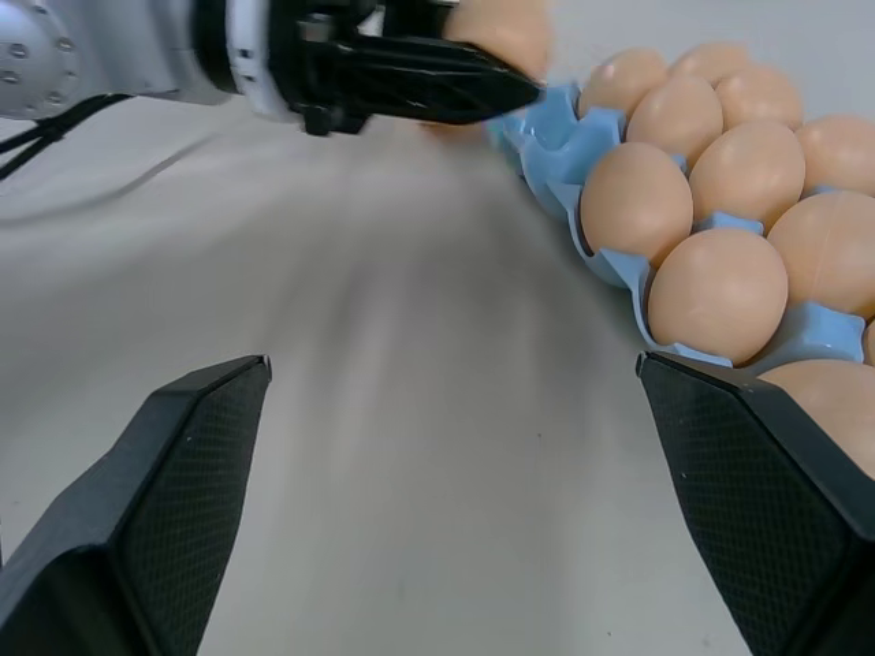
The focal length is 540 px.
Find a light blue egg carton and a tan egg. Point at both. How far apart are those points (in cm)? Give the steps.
Light blue egg carton: pixel (551, 146), depth ~ 26.1 cm
Tan egg: pixel (718, 293), depth ~ 16.7 cm
Gap in the image plane ~ 8.3 cm
Depth gap = 26.1 - 16.7 = 9.4 cm
Straight-line distance = sqrt(gap in the image plane**2 + depth gap**2) = sqrt(8.3**2 + 9.4**2) = 12.5 cm
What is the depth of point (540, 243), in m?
0.251
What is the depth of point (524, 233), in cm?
25.6
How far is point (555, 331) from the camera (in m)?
0.218
